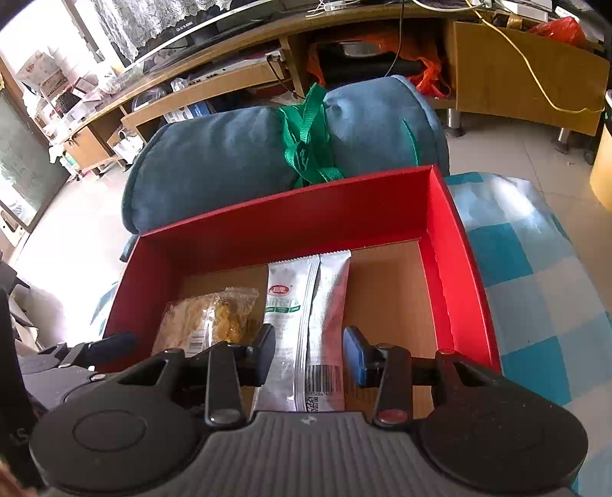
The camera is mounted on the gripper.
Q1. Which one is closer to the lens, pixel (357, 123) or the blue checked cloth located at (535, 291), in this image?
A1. the blue checked cloth located at (535, 291)

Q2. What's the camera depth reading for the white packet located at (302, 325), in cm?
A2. 19.5 centimeters

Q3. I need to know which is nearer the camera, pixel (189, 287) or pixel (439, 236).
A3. pixel (439, 236)

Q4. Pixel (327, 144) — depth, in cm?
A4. 26.3 centimeters

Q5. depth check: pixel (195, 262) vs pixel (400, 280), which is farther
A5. pixel (195, 262)

